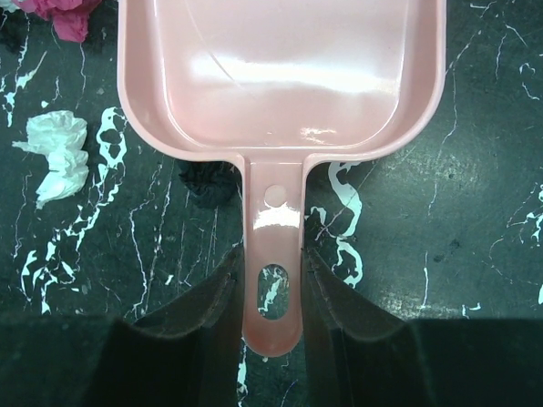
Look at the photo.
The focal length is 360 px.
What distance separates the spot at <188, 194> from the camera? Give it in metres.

0.249m.

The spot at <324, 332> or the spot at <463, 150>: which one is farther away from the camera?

The spot at <463, 150>.

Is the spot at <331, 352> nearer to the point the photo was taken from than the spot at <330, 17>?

Yes.

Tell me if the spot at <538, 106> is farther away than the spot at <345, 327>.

Yes.

